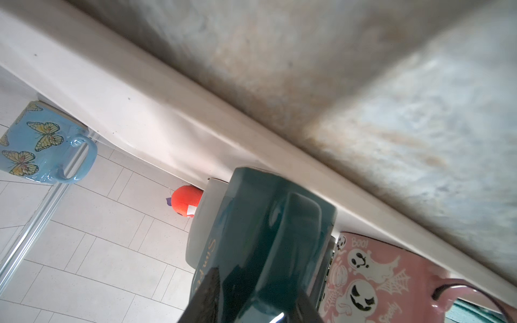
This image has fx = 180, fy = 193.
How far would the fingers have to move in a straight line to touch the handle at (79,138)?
40.3 cm.
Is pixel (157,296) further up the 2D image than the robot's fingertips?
No.
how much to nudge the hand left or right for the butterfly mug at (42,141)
33.6 cm to the left.
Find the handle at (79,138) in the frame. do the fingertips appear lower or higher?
Lower.
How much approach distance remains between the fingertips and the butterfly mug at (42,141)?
23.1 cm.
